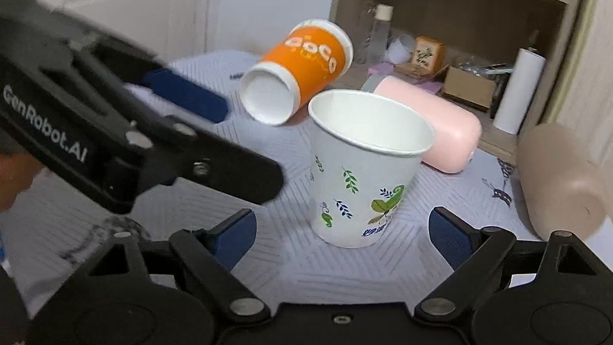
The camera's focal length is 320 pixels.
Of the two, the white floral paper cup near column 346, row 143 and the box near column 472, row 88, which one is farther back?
The box is the farther one.
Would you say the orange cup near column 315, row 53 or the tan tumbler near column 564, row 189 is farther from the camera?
The orange cup.
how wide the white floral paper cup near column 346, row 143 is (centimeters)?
Roughly 6.0 cm.
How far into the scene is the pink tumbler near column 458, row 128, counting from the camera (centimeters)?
26.7 cm, roughly.
